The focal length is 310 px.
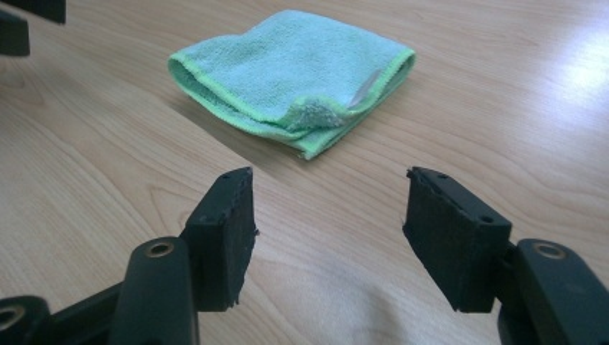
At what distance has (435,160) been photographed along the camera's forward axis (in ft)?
0.583

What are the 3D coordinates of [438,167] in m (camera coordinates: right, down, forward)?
(0.075, -0.003, 0.174)

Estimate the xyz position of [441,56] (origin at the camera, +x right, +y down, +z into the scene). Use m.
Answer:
(0.112, -0.094, 0.253)

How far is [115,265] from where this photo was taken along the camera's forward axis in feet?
0.472

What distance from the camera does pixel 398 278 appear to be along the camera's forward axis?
0.438ft

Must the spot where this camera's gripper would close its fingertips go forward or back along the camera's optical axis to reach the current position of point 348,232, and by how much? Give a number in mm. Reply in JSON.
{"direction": "forward", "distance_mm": 37}

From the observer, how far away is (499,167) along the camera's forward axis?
0.172 meters

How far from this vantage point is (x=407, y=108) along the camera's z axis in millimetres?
211

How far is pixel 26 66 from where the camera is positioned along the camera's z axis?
275mm

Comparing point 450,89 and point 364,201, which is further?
point 450,89

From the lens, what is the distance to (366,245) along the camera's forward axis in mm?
145

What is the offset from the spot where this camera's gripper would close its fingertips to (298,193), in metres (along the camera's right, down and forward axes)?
(-0.012, 0.005, 0.054)

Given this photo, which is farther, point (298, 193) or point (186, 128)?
point (186, 128)

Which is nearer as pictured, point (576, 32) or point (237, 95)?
point (237, 95)

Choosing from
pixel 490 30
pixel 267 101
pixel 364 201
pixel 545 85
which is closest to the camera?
pixel 364 201

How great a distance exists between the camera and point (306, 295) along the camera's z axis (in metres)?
0.131

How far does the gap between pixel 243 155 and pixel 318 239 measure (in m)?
0.072

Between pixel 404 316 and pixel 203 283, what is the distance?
0.291 ft

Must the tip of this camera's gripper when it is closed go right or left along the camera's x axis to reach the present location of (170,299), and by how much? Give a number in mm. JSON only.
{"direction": "left", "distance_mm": 30}

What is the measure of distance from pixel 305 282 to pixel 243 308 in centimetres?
2.7

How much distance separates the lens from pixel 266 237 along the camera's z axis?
0.149 meters

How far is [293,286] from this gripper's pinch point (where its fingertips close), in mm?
49

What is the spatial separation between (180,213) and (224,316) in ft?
0.199

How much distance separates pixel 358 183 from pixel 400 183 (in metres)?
0.022

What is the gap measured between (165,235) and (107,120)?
0.116 meters

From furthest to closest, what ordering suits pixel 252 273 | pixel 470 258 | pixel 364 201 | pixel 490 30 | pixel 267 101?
pixel 490 30, pixel 267 101, pixel 364 201, pixel 252 273, pixel 470 258

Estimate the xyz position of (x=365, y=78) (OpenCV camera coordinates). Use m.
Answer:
(0.040, -0.060, 0.201)
